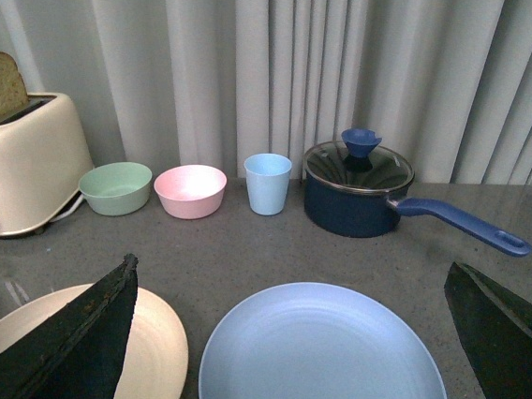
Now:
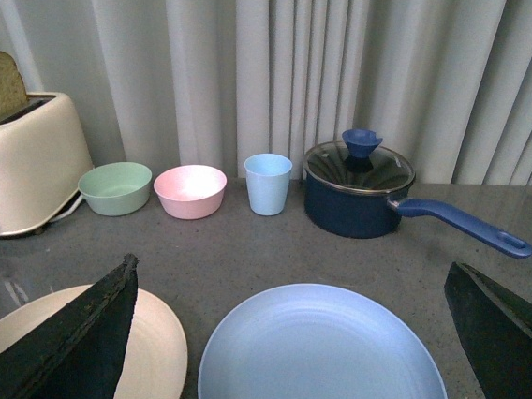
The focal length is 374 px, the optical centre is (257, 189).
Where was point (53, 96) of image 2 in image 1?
[54, 97]
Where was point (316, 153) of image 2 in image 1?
[315, 152]
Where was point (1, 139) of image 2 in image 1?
[2, 139]
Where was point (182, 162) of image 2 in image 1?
[182, 162]
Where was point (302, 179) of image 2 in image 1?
[302, 178]
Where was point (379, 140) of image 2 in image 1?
[378, 139]
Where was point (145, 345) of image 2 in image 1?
[146, 344]
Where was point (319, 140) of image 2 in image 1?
[319, 140]
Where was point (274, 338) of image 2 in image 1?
[274, 337]
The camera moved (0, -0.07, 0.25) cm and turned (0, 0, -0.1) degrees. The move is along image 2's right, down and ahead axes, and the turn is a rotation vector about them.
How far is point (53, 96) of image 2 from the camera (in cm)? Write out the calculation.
Same point in image 1: (54, 97)
Lens distortion: small
With the camera's turn undone = (54, 97) rotated by (0, 0, 0.1) degrees = (54, 97)
Parallax in x = 54 - 53 = 1 px, too small to triangulate
Depth by eye ≈ 61.8 cm
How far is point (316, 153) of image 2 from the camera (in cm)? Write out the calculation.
Same point in image 1: (315, 152)
Lens distortion: small
With the camera's turn undone = (315, 152) rotated by (0, 0, 0.1) degrees = (315, 152)
Parallax in x = 315 - 316 = -1 px, too small to triangulate
Depth by eye ≈ 61.3 cm
